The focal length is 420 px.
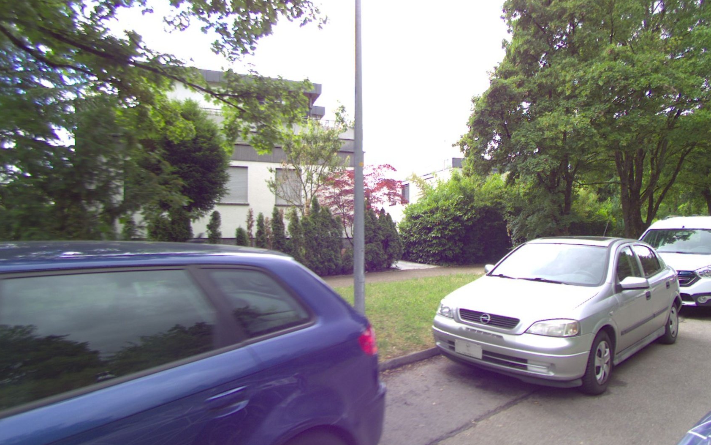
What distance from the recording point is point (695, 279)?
7098 millimetres

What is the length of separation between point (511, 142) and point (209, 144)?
8529 mm

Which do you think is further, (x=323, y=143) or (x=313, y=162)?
(x=313, y=162)

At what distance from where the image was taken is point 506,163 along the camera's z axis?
610 inches

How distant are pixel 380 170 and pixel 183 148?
279 inches

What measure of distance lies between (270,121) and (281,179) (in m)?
8.68

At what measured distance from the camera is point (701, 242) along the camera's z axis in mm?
9502

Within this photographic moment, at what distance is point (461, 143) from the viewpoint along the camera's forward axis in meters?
14.2

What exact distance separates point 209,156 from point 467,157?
29.4 ft

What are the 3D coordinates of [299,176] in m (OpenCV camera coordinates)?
(-2.02, -1.61, 15.24)

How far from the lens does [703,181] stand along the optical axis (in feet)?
63.5

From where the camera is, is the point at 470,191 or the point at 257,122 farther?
the point at 470,191

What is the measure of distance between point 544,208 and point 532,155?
244cm

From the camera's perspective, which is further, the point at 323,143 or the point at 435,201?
the point at 435,201

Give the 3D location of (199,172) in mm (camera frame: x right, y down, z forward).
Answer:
(-3799, -1179, 10351)

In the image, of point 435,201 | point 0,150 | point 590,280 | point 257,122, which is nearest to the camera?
point 0,150

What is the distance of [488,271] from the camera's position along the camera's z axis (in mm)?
5244

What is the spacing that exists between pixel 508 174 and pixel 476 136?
6.86 feet

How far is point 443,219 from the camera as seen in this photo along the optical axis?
15.7 meters

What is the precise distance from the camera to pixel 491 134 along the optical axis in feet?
44.0

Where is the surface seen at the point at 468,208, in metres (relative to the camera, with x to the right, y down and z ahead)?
(4.50, -0.55, 16.64)

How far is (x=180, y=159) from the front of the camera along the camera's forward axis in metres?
10.5

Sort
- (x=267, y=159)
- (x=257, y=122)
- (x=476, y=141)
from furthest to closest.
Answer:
(x=267, y=159) → (x=476, y=141) → (x=257, y=122)
